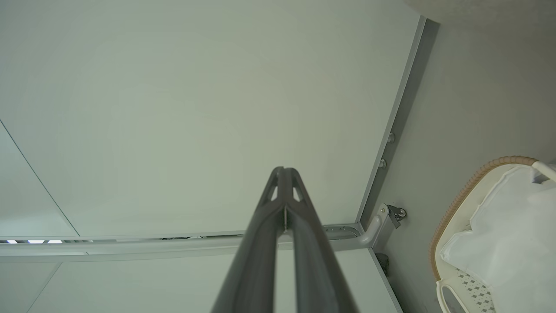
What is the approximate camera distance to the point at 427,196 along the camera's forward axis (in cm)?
62.1

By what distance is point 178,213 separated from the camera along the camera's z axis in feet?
2.661

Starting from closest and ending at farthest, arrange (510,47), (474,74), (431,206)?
1. (510,47)
2. (474,74)
3. (431,206)

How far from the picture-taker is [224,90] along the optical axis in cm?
59.1

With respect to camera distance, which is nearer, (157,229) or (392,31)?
(392,31)

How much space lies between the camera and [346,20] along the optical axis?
521mm

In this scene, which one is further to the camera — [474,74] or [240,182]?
[240,182]

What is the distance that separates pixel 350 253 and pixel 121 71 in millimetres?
924

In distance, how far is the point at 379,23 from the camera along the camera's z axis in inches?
20.83

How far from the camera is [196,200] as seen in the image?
78.2 centimetres

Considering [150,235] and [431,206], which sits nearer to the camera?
[431,206]

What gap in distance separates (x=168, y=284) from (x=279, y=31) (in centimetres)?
81.7

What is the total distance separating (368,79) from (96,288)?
3.436ft

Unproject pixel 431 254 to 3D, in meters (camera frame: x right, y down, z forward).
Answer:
(0.311, 0.200, 0.422)

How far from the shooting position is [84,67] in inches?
20.34

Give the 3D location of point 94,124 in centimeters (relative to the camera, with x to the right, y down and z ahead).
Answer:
(-52.8, -9.1, 59.4)

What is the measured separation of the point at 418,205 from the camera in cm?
65.8

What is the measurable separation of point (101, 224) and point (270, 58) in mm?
879

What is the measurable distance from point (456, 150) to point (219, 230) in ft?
2.757

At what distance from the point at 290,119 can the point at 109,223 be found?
0.802m

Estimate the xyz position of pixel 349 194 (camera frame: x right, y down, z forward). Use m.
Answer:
(0.286, 0.156, 0.843)

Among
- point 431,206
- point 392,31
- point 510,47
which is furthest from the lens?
point 431,206

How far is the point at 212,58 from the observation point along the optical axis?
54.5 centimetres
